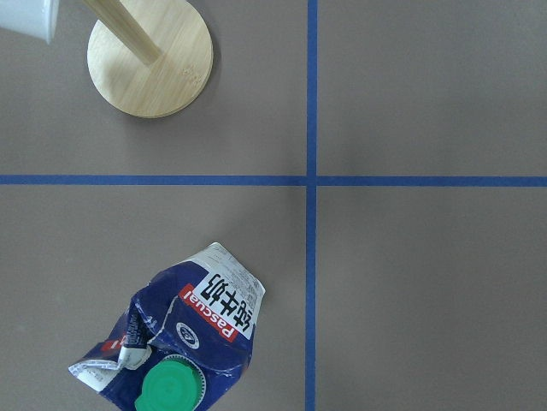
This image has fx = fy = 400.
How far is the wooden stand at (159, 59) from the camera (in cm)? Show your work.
Physical size ~ 12.6 cm
Opposite edges: (87, 59), (212, 59)
Apparent size = 212 - 87 = 125 px
Depth = focal length * physical size / apparent size = 400 * 12.6 / 125 = 40.3 cm
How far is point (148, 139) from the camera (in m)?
0.407
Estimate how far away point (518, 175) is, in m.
0.390
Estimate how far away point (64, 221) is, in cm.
41.2
